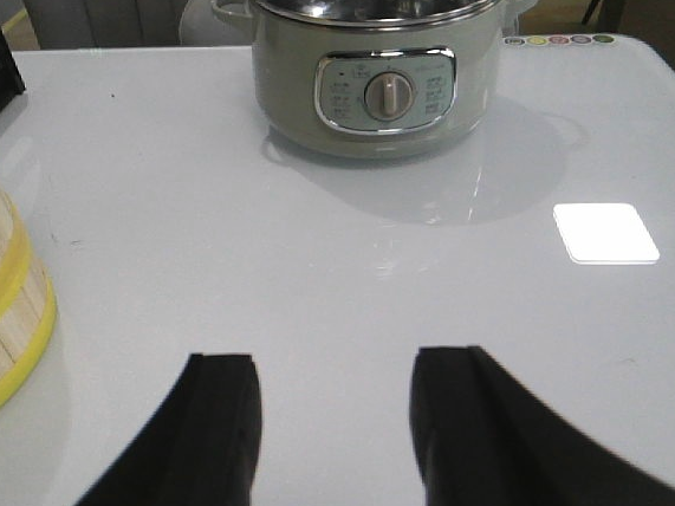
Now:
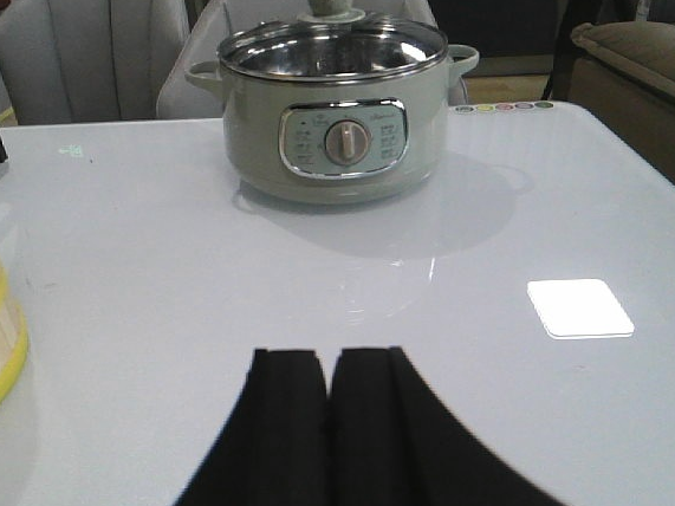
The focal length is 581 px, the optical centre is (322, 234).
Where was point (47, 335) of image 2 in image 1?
[75, 298]
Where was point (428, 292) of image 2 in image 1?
[468, 266]
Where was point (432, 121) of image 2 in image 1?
[482, 69]
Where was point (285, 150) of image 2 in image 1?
[321, 103]
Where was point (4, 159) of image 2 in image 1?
[22, 90]
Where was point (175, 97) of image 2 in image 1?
[199, 21]
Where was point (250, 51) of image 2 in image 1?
out of view
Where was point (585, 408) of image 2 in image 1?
[632, 410]
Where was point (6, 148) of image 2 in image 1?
[24, 78]
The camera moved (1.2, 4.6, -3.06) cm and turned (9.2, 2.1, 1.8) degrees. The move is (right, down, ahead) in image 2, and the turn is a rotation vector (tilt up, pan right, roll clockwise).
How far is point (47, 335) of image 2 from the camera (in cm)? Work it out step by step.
Match in image 1: (75, 298)
Lens distortion: small
Without the rotation = (75, 298) rotated by (-9.2, -2.1, -1.8) degrees = (45, 406)
Disparity in y = 406 - 335 = 71 px
Pixels from centre = 406 - 234 = 172 px
Depth = (focal length × move down - pixels from centre × move ahead) / disparity = (581 × 4.6 - 172 × (-3.06)) / 71 = (2672.6 - (-526.32)) / 71 = 3198.92 / 71 = 45.1 cm
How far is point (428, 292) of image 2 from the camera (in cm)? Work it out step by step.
Match in image 1: (468, 266)
Lens distortion: small
Without the rotation = (468, 266) rotated by (-9.2, -2.1, -1.8) degrees = (451, 356)
Disparity in y = 356 - 292 = 64 px
Pixels from centre = 356 - 234 = 122 px
Depth = (focal length × move down - pixels from centre × move ahead) / disparity = (581 × 4.6 - 122 × (-3.06)) / 64 = (2672.6 - (-373.32)) / 64 = 3045.92 / 64 = 47.6 cm
